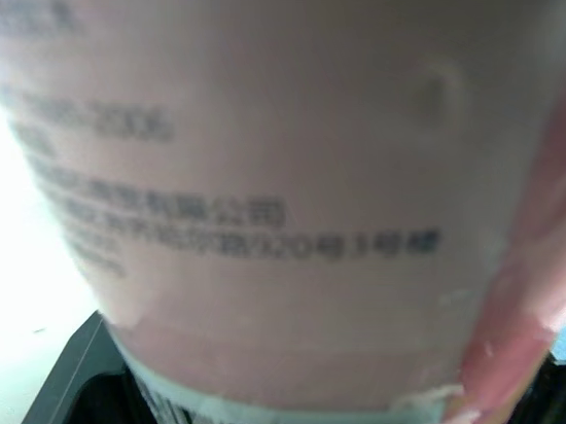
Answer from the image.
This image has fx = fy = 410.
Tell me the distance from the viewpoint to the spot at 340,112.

4.1 cm

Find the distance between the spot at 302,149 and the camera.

4.3 cm

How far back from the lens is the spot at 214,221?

4.8 cm

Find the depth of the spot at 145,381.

6.3 cm

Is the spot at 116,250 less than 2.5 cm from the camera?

no

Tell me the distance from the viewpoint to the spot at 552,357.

6.0 cm

